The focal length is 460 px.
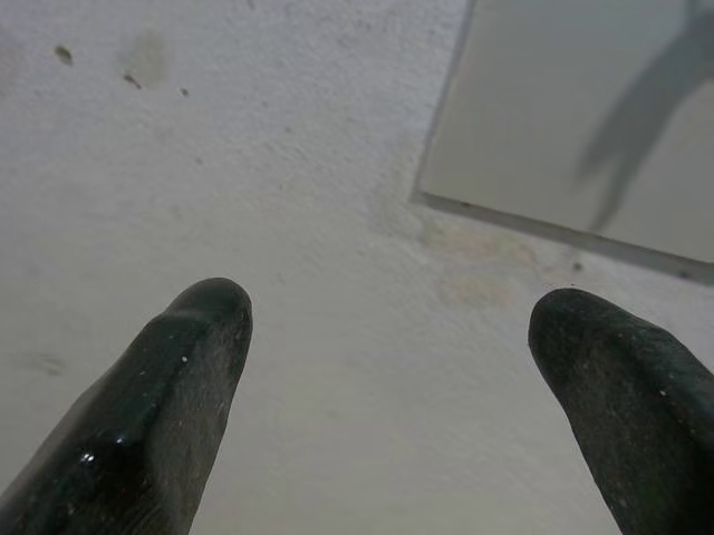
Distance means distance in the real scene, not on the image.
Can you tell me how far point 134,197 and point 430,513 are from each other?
268mm

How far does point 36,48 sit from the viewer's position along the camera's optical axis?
21.5 cm

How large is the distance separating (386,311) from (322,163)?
86mm

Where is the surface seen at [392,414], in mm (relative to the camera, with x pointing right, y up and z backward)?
(19, -90, -275)

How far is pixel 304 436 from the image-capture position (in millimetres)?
288

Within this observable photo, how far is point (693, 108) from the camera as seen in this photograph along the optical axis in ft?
0.638

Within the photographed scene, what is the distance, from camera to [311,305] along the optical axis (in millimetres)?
253

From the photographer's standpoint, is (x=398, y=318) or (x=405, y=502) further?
(x=405, y=502)

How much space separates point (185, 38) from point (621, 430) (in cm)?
22.4

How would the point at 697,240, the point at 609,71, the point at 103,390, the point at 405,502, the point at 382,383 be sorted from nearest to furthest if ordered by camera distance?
the point at 103,390
the point at 609,71
the point at 697,240
the point at 382,383
the point at 405,502

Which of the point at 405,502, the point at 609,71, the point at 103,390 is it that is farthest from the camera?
the point at 405,502

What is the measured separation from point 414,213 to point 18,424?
302 mm

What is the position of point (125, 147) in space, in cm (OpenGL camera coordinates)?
(-11.9, 6.0, -22.9)

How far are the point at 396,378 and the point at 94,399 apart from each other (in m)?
0.218

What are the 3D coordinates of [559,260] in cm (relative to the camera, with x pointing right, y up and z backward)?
(10.0, 0.3, -22.8)

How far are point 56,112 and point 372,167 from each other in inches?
6.32

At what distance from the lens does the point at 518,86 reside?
0.654 ft

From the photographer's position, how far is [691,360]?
0.227ft

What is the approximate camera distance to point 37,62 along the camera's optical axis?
21.8 centimetres

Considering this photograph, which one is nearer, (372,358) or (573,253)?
(573,253)

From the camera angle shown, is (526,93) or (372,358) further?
(372,358)

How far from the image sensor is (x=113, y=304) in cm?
26.5

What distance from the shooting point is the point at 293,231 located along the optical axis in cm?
23.7
